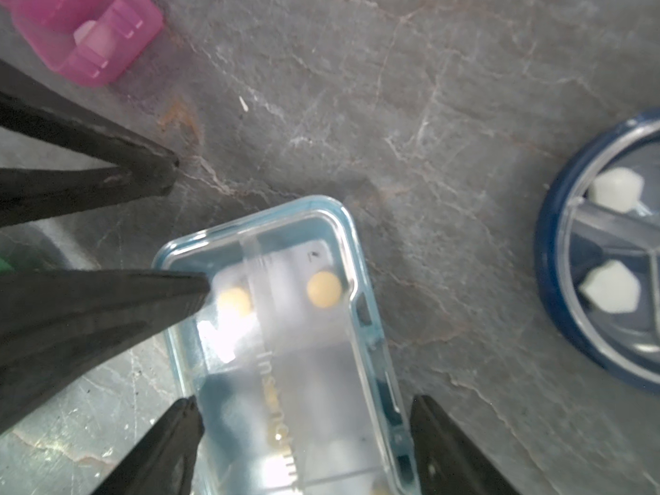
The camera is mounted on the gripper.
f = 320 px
the depth at the point at x=349, y=12 (inches)?
4.3 inches
does the point at x=645, y=281 exceed 10 inches in distance from the camera
Answer yes or no.
No
How far does the camera sit from the point at x=396, y=285 (inches)?
4.5 inches
